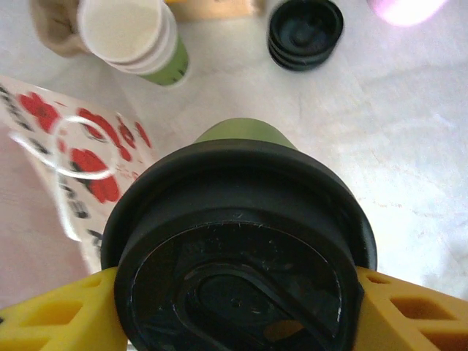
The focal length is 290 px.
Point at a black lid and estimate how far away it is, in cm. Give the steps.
Location: (306, 27)
Edges: (268, 35), (340, 35)
Apparent size = 340 − 268 = 72 px
Real size ≈ 8.6 cm
Distance from the camera = focal length × real size ÷ apparent size = 290 × 8.6 ÷ 72 = 34.6 cm
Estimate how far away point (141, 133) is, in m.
0.409
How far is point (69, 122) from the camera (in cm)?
25.0
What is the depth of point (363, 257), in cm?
9.4
